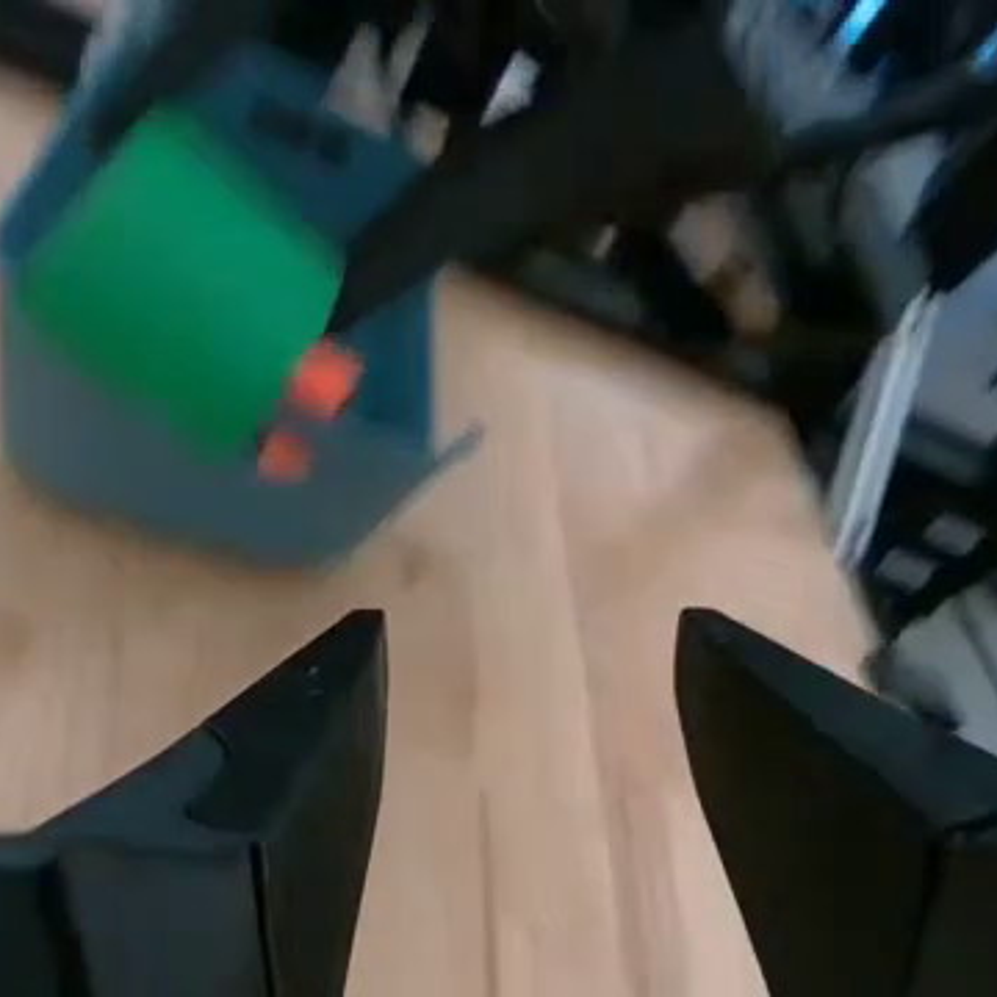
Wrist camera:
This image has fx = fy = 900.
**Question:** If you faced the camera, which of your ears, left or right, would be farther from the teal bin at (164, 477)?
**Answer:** Left.

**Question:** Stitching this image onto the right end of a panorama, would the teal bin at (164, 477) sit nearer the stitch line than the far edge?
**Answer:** Yes.

